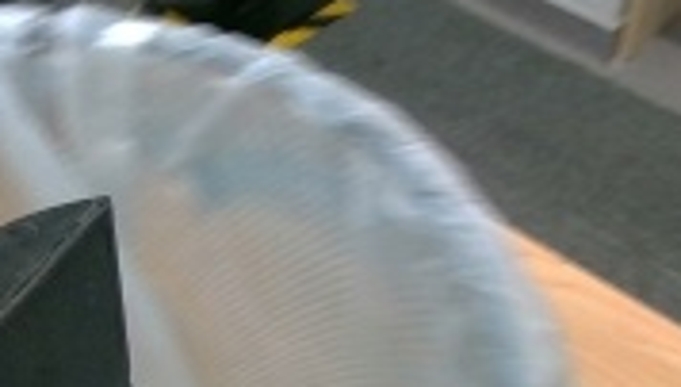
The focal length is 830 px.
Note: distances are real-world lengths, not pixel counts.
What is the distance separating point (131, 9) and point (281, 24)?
31.3cm

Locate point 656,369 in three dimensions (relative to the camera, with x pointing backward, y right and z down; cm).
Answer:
(-46.3, 18.1, 10.1)

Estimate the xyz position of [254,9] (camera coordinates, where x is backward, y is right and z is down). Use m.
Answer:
(-1.774, -0.178, -0.389)

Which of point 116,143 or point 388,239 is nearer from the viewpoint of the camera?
point 388,239

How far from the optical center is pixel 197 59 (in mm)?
222

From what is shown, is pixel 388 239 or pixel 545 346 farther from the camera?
pixel 388 239

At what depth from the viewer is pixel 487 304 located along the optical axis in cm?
16.2

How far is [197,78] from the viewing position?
0.735 ft

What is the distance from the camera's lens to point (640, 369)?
18.23 inches

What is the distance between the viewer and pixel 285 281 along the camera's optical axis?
10.15 inches

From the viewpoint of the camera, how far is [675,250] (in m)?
1.306

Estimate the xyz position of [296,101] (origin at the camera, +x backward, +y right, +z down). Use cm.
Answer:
(-20.9, -1.0, -2.3)

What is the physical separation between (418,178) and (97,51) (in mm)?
99

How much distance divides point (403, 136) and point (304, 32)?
1.588 meters

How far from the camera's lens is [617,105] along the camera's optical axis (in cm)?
155.9

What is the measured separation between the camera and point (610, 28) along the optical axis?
1623 mm

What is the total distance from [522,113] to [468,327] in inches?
56.30

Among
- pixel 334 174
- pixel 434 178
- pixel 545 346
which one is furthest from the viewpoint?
pixel 334 174

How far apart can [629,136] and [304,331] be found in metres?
1.356

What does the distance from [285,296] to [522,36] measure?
60.93 inches

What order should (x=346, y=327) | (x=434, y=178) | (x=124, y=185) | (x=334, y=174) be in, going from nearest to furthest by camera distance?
(x=434, y=178)
(x=334, y=174)
(x=346, y=327)
(x=124, y=185)

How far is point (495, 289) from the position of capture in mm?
163

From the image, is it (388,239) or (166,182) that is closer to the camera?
(388,239)
